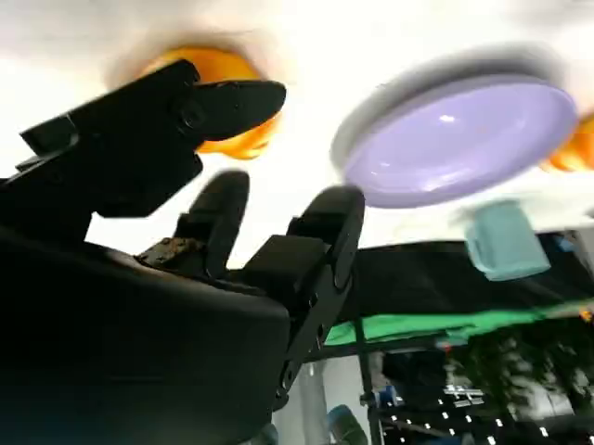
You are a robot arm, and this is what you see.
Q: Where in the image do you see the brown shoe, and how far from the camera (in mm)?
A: Not in this picture.
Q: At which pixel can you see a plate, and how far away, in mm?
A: <463, 139>, 330 millimeters
